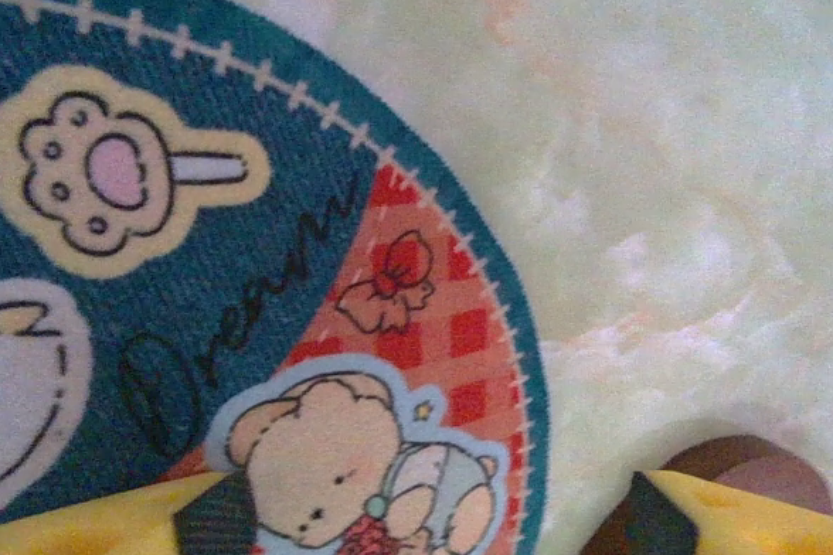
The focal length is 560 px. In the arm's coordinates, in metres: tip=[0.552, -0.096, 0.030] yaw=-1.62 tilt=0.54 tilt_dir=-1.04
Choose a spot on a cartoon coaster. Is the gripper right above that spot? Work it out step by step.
Cartoon coaster: pixel (237, 278)
Spot straight below the gripper: (408, 435)
Offset right in the image ≈ -0.029 m
Offset up in the image ≈ 0.034 m
Image right, in the arm's axes = (cos(yaw), sin(yaw)) = (cos(-1.62), sin(-1.62)) = (-0.049, -0.999)
Image up, in the arm's axes = (-sin(yaw), cos(yaw)) = (0.999, -0.049)
Move = offset right × image right + offset up × image up = -0.029 × (-0.049, -0.999) + 0.034 × (0.999, -0.049) = (0.035, 0.027) m
New position = tip + move = (0.552, -0.096) + (0.035, 0.027) = (0.587, -0.069) m
Length of the move = √(0.035² + 0.027²) = 0.044 m
Lined up (within 0.02 m)? 0.044 ≥ 0.02, so no
